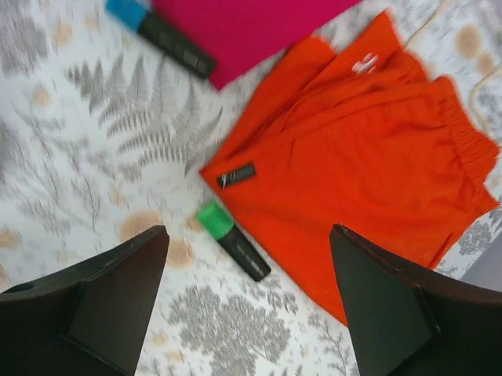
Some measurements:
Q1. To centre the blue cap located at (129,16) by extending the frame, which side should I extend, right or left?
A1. left

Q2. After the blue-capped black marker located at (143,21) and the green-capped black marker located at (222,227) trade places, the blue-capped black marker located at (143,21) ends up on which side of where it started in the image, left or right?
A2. right

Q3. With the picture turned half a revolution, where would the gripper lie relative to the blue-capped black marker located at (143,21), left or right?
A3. left

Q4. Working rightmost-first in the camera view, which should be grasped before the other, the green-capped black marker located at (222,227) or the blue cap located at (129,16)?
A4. the green-capped black marker

